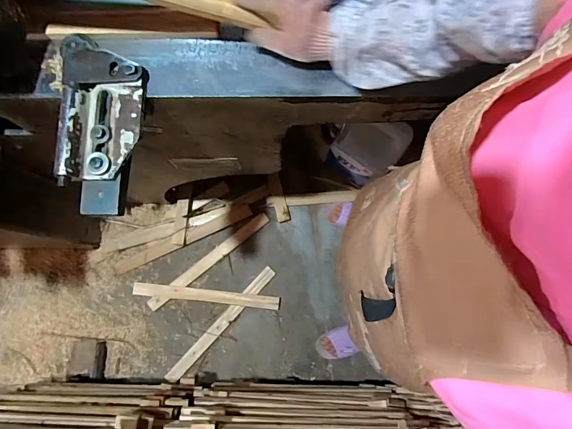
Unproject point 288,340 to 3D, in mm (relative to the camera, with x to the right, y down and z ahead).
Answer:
(9, 425, 1260)

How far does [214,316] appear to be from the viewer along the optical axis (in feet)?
4.179

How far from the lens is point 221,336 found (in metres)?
1.267

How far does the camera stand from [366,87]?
1.757 ft

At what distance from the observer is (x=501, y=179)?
0.216m

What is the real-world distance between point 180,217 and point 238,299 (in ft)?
1.154

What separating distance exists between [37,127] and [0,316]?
926mm

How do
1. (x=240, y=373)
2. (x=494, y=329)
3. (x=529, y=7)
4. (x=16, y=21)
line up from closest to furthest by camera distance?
(x=494, y=329), (x=529, y=7), (x=16, y=21), (x=240, y=373)

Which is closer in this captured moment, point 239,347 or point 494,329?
point 494,329

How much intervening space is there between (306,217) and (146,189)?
541 mm

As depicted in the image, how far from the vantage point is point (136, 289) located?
1.271 meters

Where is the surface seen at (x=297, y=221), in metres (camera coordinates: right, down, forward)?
(0.041, 0.024, 1.336)

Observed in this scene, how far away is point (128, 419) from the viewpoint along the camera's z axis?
28.04 inches

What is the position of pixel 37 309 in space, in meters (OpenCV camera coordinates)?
(-0.847, 0.323, 1.275)

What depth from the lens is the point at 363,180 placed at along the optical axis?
4.179 ft

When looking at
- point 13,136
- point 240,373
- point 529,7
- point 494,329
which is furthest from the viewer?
point 240,373

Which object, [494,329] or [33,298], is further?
[33,298]

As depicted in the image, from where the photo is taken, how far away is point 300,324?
4.147ft

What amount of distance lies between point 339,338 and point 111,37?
1041mm

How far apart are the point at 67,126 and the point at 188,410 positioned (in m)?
0.603

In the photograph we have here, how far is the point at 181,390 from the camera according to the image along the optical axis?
95.5 cm

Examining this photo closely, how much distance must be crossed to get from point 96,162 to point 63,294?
97.0cm

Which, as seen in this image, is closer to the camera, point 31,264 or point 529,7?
point 529,7
